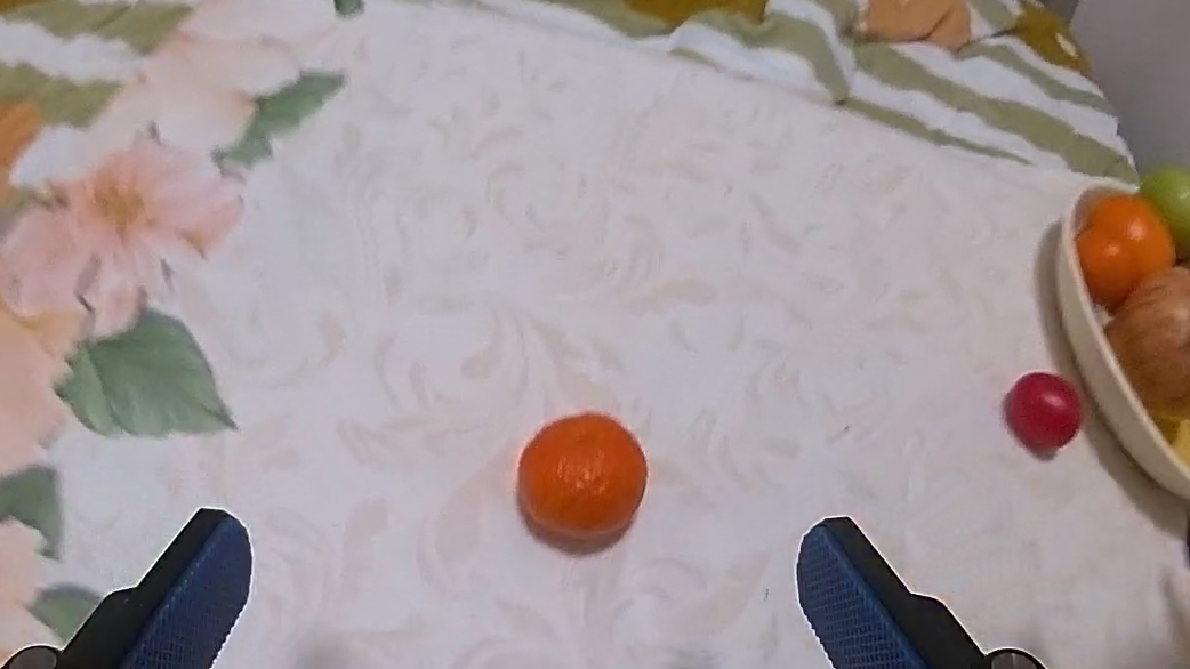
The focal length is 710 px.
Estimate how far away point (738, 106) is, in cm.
32.0
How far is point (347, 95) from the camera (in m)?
0.293
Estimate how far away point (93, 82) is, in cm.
54.7
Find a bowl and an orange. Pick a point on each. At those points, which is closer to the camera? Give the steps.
Bowl: pixel (1100, 370), depth ≈ 23.1 cm
Orange: pixel (579, 468), depth ≈ 18.4 cm
Compare the depths: 18.4 < 23.1
Closer to the camera: orange
